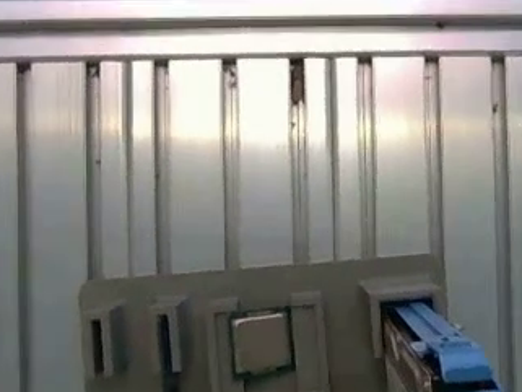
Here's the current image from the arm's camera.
Operator: What is the distance between the camera and the square chip at pixel 262,343? (in inches) Just the number.
Robot: 14.2
Operator: Point 183,343: less than 6.3 inches from camera? Yes or no?
Robot: no
Operator: Point 93,321 closer than 22 inches to the lens? Yes or no?
Robot: yes
Operator: So is point 303,389 further from the camera than 34 inches, would you say? Yes or no?
Robot: no
Operator: Depth to point 436,93, please. (in inches) Just the number.
Robot: 14.9
Operator: What's the 3D distance the square chip at pixel 262,343 to point 493,116? (in inches) Just the number.
Robot: 7.5
Operator: From where the camera sits, does point 417,342 lie nearer than point 493,116? Yes or no?
Robot: yes
Operator: Need depth of point 521,228 from the camera. (in inches) Just the number.
Robot: 14.5
